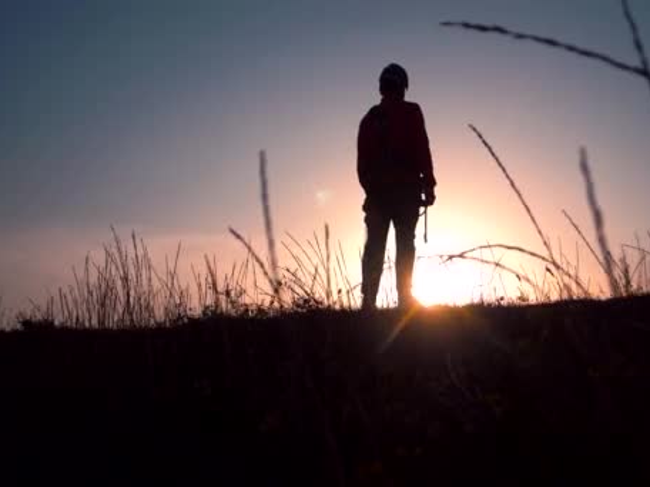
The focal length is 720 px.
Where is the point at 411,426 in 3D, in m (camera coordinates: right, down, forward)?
(0.34, 0.72, 2.84)

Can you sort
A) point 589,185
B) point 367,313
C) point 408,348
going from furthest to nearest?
point 367,313
point 408,348
point 589,185

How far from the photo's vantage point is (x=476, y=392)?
116 inches

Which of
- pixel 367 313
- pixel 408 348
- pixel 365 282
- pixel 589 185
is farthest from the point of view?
pixel 365 282

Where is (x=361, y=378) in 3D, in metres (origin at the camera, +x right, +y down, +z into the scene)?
(0.18, 0.65, 3.47)

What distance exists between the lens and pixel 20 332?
5576 mm

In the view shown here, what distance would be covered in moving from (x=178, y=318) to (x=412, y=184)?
237 cm

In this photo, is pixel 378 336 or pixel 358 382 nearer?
pixel 358 382

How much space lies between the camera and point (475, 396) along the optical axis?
302cm

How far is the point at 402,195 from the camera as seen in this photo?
21.0 ft

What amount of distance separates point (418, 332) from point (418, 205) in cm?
232

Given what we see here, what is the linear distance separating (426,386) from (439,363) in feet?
1.50

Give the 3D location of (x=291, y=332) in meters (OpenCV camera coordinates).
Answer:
(-0.19, 0.51, 4.13)

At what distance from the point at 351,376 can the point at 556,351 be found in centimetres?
99

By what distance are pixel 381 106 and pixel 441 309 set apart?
2243 mm

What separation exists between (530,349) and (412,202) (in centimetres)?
307

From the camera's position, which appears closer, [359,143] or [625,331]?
[625,331]

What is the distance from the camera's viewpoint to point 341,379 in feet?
11.3

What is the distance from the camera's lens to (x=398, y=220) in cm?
641

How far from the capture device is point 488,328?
4.23m

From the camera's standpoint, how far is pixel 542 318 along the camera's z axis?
4.28 m

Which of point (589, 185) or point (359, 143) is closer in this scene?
point (589, 185)

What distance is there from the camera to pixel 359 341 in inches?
164
